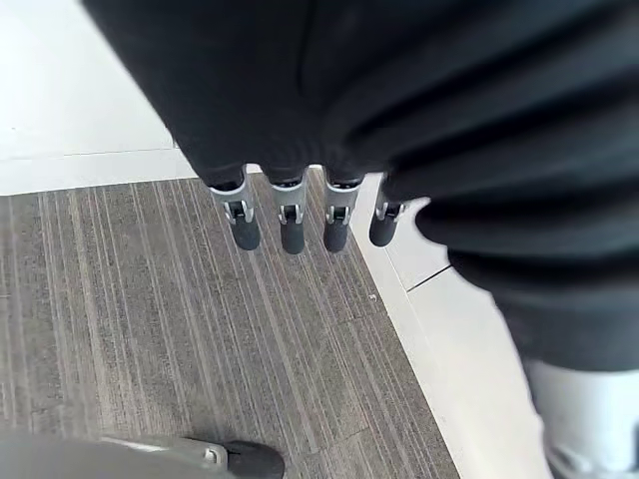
1. Of pixel (597, 40) and pixel (102, 336), which lies nearer to the camera?
pixel (597, 40)
2. Give the depth of pixel (30, 104) relative to the camera. (in millimeters) Leave out the unit.
425
3. what is distance of pixel (590, 371) to the camera
(in millimeters) Leave out the unit.
62
4. Work out how far pixel (471, 363) is from pixel (155, 366). (in millimeters) Leave out the unit.
548
5. What depth would a depth sensor at the camera report for pixel (155, 366)? (in millimeters) Leave out the unit.
508
